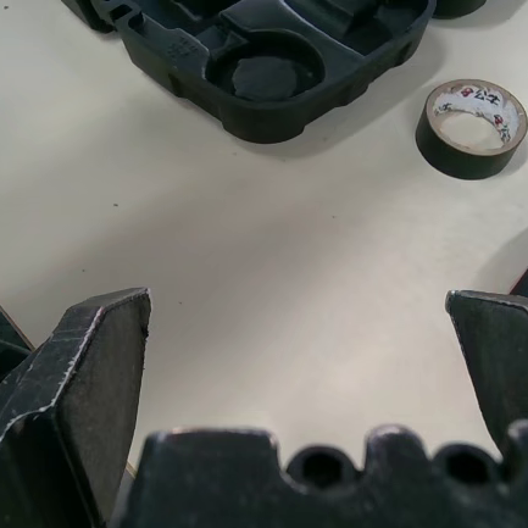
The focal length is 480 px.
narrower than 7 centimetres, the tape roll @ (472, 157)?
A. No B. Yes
B

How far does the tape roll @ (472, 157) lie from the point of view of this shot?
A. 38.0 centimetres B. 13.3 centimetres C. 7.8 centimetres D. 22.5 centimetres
D

